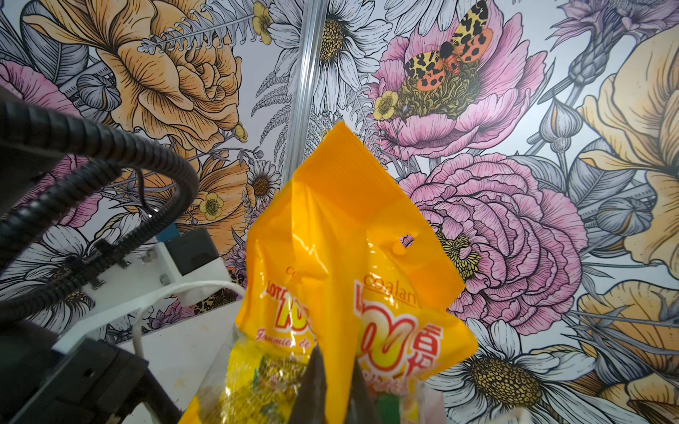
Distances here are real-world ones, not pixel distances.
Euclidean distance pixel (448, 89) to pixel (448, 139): 8.9 centimeters
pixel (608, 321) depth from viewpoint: 34.8 centimeters
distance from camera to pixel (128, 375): 10.8 centimeters
